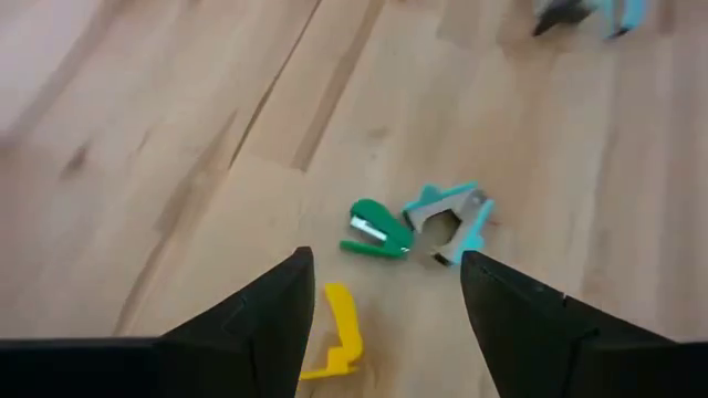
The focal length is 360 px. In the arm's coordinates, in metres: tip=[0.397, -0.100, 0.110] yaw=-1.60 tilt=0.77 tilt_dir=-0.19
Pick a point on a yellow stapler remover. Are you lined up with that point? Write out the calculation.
Yellow stapler remover: at (340, 331)
Going straight down, the gripper lands at: (346, 309)
Gap right in the image ≈ -0.004 m
Gap up in the image ≈ -0.012 m
Image right, in the arm's axes = (cos(yaw), sin(yaw)) = (cos(-1.60), sin(-1.60)) = (-0.029, -1.000)
Image up, in the arm's axes = (-sin(yaw), cos(yaw)) = (1.000, -0.029)
Move = gap right × image right + gap up × image up = -0.004 × (-0.029, -1.000) + (-0.012) × (1.000, -0.029) = (-0.012, 0.004) m
Target = tip + move = (0.397, -0.100) + (-0.012, 0.004) = (0.385, -0.096) m
Distance to move = √((-0.012)² + 0.004²) = 0.013 m
Lined up (within 0.02 m)? 0.013 < 0.02, so yes
